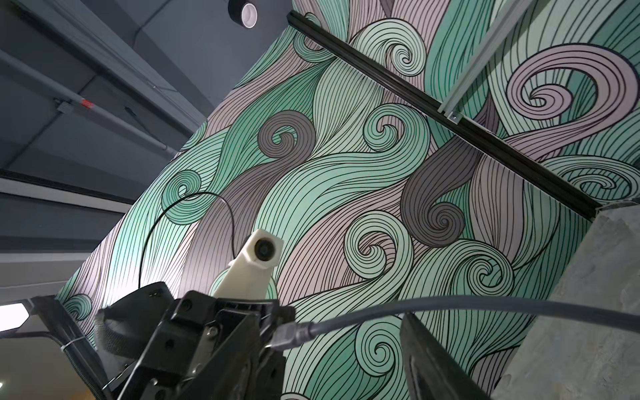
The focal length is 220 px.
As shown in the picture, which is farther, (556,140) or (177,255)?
(177,255)

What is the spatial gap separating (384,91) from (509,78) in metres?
0.287

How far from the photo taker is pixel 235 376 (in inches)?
2.97

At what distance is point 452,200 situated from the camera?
0.554 m

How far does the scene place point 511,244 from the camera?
518 mm

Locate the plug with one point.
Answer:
[285, 334]

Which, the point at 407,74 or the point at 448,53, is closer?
the point at 448,53

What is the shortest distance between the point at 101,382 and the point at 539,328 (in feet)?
3.075

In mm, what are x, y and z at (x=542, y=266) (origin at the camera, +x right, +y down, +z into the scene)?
(485, 144, 502)

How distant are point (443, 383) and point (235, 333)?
0.067 meters

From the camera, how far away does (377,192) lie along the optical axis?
1.898ft

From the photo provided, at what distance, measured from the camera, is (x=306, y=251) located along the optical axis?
0.564 metres

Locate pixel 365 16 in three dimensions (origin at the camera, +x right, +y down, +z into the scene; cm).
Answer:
(9.5, -40.5, 54.0)

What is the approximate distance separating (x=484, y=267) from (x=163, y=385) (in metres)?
0.597

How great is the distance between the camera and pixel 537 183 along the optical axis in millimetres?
524

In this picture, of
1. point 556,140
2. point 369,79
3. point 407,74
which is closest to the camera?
point 556,140

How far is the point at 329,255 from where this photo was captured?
1.824ft

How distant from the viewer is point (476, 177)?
1.833 ft
